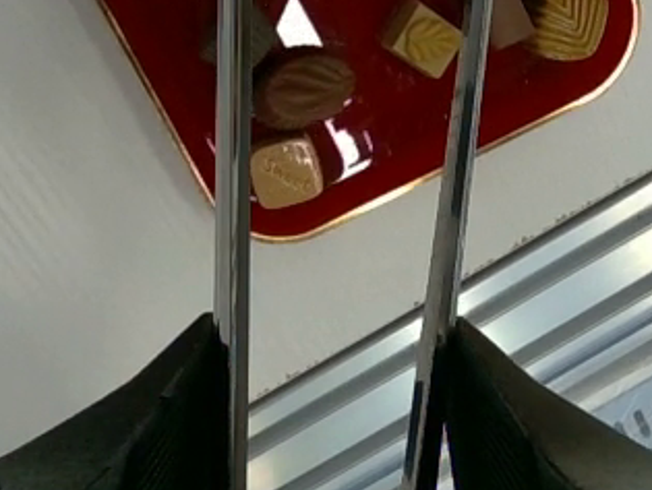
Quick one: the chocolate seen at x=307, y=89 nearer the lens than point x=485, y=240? yes
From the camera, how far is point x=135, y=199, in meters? 0.298 meters
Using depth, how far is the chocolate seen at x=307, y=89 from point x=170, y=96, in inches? 1.8 inches
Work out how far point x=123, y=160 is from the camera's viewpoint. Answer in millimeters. 292 millimeters
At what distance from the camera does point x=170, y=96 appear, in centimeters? 27.5 centimeters
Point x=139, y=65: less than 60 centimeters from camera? yes
